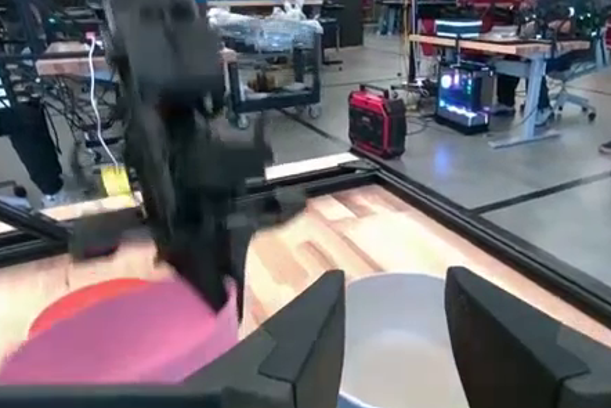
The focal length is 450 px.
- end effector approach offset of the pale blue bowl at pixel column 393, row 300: 0.27 metres
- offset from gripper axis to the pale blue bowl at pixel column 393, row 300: right by 0.02 metres; down by 0.17 metres
